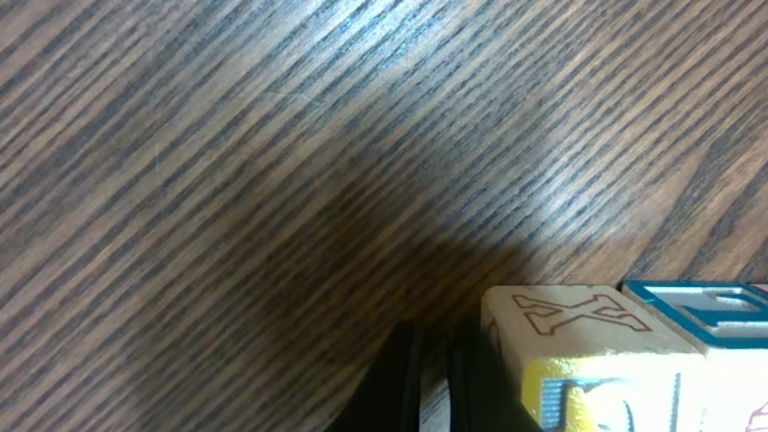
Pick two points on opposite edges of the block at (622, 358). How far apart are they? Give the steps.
Actual span: about 3.1 cm
Opposite edges: (502, 358), (702, 358)
Span in the image = 702 - 502 = 200 px
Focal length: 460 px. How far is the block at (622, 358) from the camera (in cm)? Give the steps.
Depth = focal length * actual span / span in the image = 460 * 3.1 / 200 = 7.1 cm
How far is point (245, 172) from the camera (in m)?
0.089
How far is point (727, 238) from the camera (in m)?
0.100
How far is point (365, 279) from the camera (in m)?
0.093
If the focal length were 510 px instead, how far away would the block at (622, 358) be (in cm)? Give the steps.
Depth = focal length * actual span / span in the image = 510 * 3.1 / 200 = 7.9 cm
